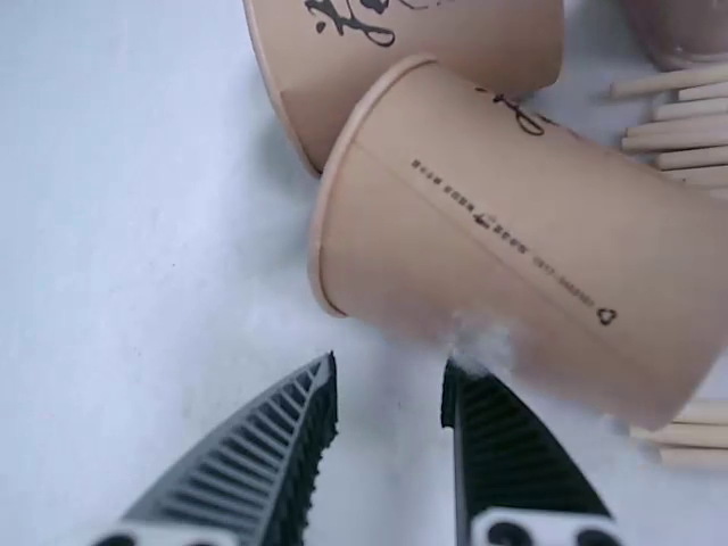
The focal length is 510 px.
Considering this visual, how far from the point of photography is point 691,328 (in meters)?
0.091

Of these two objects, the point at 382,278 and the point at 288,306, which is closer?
the point at 382,278

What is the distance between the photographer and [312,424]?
0.359 feet

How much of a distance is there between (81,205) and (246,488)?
0.234 metres

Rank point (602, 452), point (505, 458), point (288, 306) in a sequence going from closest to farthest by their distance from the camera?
point (505, 458), point (602, 452), point (288, 306)

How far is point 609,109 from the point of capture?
17.1 cm

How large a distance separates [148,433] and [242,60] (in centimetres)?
18.0

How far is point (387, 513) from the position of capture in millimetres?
157

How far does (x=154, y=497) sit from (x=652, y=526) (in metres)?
0.119

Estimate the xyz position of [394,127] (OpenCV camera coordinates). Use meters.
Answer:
(0.007, -0.031, 0.111)

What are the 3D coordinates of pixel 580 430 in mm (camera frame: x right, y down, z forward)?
(61, 44, 143)

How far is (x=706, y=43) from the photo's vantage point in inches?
6.24

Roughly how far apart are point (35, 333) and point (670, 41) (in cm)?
29.0

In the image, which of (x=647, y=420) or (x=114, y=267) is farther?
(x=114, y=267)

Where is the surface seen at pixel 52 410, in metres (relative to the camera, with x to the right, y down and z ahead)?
(-0.137, 0.061, 0.228)

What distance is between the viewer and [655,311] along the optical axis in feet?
0.304

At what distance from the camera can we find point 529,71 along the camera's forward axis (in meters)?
0.149

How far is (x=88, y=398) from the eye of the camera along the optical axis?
8.76 inches

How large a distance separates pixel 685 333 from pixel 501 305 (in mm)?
32

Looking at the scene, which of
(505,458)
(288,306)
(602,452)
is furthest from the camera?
(288,306)

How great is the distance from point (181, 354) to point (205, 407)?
2.7 centimetres

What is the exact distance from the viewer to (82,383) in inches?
8.94
